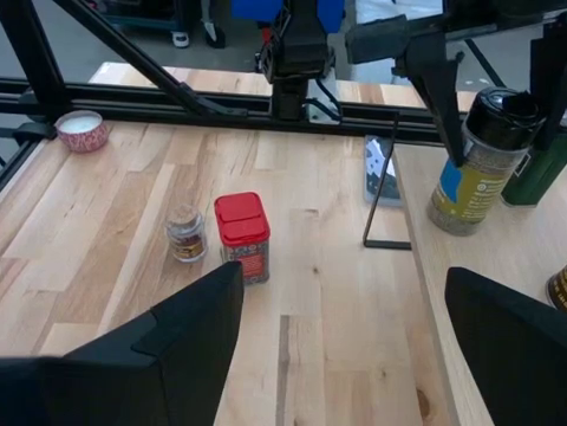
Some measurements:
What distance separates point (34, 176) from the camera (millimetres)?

534 mm

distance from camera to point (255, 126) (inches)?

24.6 in

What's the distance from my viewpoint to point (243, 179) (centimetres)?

54.8 cm

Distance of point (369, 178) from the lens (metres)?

0.543 m

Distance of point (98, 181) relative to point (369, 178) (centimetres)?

37.1 cm

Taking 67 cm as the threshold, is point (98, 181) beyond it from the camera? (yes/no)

no

